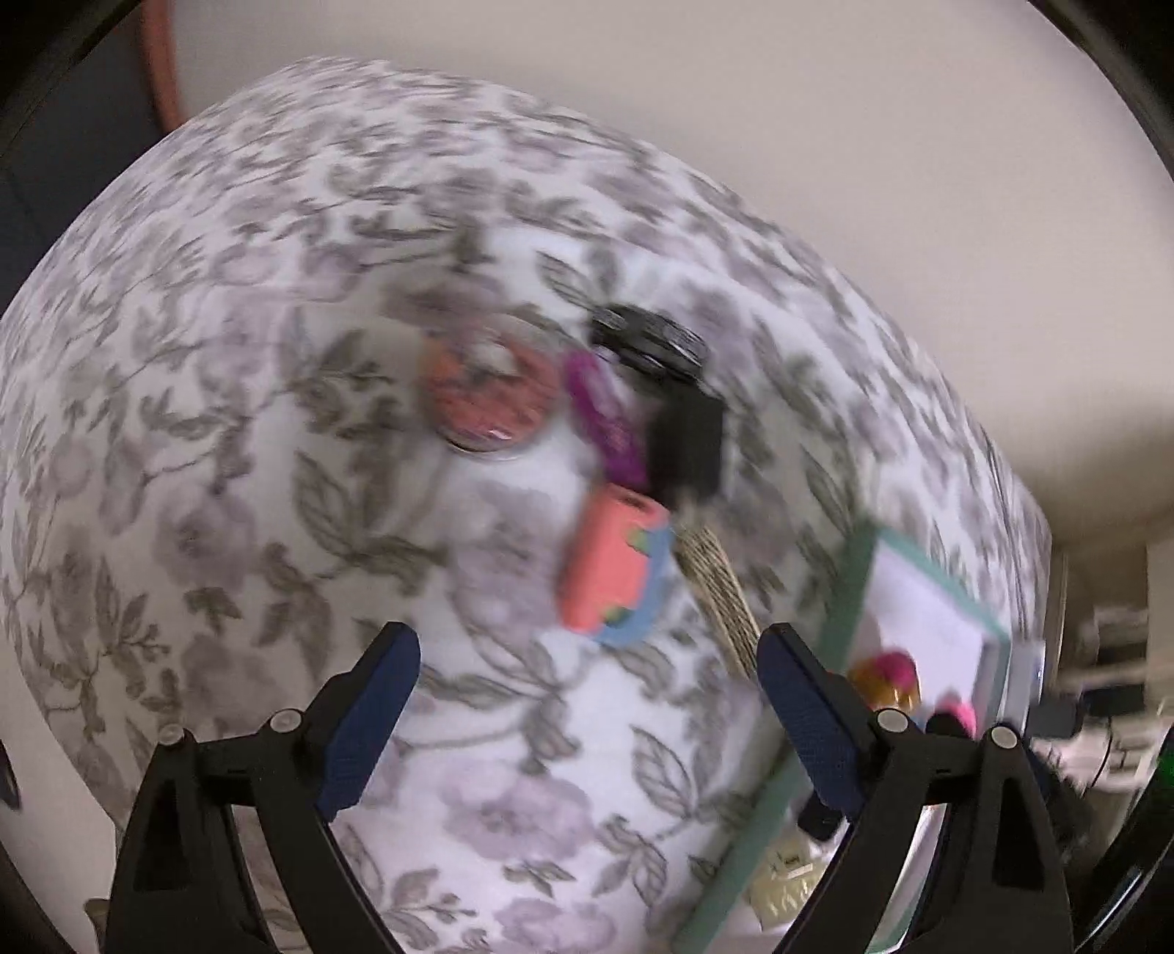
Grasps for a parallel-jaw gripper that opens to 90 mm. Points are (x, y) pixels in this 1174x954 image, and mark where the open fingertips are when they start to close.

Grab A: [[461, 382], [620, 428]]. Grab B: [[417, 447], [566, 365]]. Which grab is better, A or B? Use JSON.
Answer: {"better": "B", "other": "finger_hits_object"}

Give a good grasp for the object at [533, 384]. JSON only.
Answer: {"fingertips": [[406, 393], [576, 401]]}

